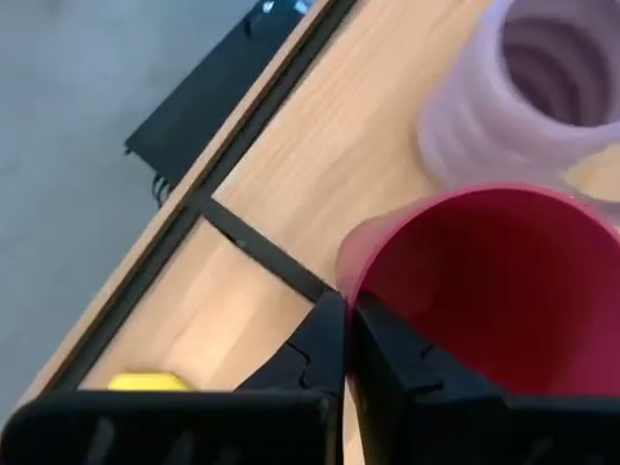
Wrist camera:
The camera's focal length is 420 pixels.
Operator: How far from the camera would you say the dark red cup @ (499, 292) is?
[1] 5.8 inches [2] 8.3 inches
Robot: [1]
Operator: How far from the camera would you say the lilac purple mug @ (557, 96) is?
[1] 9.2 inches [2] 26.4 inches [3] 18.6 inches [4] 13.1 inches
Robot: [1]
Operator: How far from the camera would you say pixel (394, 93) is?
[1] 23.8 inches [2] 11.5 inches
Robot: [2]
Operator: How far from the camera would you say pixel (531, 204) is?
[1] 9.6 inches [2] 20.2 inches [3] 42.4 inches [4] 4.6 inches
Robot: [4]
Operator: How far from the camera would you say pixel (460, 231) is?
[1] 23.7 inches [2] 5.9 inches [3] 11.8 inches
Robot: [2]
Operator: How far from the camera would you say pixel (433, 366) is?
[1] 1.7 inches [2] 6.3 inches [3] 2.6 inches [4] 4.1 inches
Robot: [3]
